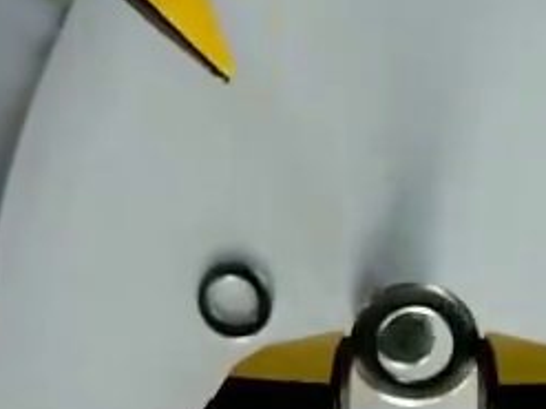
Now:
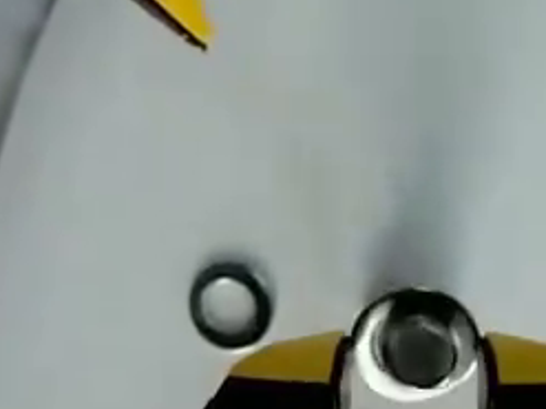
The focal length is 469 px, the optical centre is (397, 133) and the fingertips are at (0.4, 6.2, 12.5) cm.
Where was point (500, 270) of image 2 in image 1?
[485, 272]
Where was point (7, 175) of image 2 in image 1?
[21, 176]
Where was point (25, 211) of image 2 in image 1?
[38, 211]
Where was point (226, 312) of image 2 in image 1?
[231, 305]
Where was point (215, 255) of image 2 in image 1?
[219, 255]
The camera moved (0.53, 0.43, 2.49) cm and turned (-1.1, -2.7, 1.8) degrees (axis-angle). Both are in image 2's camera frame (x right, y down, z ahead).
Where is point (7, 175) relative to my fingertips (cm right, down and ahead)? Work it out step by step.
Same point in image 1: (21, 176)
Lens distortion: too large to triangulate
Estimated depth ≈ 18.1 cm
Right of the camera ≈ -20.3 cm
Down from the camera ≈ 2.2 cm
Offset = (right, down, depth) - fingertips = (-20.3, 2.2, 18.1) - (0.4, 6.2, 12.5) = (-20.7, -4.0, 5.6) cm
Between the fingers? no
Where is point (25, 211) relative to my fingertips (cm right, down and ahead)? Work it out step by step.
Same point in image 1: (38, 211)
Lens distortion: too large to triangulate
Estimated depth ≈ 17.6 cm
Right of the camera ≈ -18.5 cm
Down from the camera ≈ 3.9 cm
Offset = (right, down, depth) - fingertips = (-18.5, 3.9, 17.6) - (0.4, 6.2, 12.5) = (-18.9, -2.3, 5.1) cm
Between the fingers? no
